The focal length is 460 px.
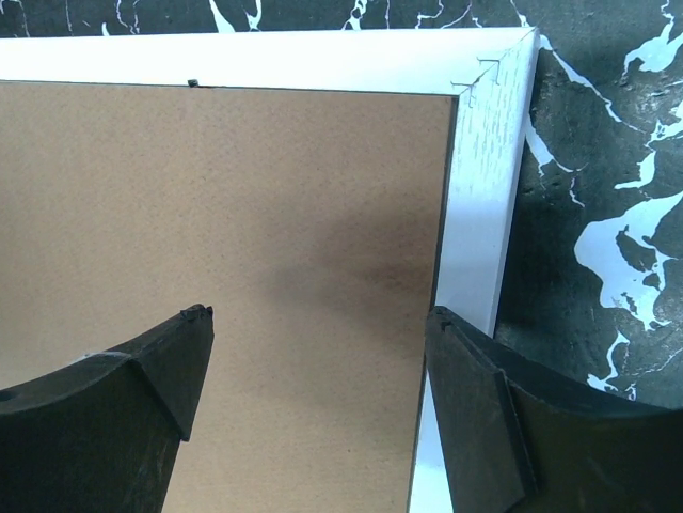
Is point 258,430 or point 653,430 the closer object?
point 653,430

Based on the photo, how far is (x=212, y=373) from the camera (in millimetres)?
219

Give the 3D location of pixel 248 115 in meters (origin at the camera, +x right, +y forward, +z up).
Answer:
(-0.035, 0.175, 0.053)

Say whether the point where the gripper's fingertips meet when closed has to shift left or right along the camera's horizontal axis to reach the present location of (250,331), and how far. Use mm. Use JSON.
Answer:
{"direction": "left", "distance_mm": 31}

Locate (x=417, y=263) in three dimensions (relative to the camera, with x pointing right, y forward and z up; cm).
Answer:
(2.7, 16.2, -0.2)

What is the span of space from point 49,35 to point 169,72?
0.323 ft

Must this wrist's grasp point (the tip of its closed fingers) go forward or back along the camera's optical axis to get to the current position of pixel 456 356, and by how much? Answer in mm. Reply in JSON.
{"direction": "back", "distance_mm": 38}

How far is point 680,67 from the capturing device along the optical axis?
12.9 cm

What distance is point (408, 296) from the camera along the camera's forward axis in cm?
16.7

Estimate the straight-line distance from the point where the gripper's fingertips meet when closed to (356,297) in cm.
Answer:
3.1

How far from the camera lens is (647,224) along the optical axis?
5.60 inches

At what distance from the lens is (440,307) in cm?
14.2

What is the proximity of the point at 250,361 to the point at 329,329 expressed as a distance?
4.6cm

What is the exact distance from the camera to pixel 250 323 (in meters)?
0.20

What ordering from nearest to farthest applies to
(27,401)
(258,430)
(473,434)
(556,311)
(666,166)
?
(27,401) → (473,434) → (666,166) → (556,311) → (258,430)

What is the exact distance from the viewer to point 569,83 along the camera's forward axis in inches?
5.58

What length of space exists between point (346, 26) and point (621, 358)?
0.491 feet

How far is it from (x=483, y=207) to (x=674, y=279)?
0.06 meters

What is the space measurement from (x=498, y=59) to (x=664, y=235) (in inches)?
2.94

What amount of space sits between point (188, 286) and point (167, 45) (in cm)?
10.2

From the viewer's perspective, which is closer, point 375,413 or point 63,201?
point 375,413

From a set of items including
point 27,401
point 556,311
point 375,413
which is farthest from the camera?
point 375,413

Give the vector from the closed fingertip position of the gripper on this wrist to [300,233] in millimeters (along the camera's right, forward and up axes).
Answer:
(-7, 31, 28)

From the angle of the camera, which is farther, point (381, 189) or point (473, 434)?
point (381, 189)

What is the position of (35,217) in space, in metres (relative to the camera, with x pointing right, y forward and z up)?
(-0.165, 0.247, 0.021)

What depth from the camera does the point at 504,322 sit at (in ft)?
0.56

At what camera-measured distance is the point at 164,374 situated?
0.11m
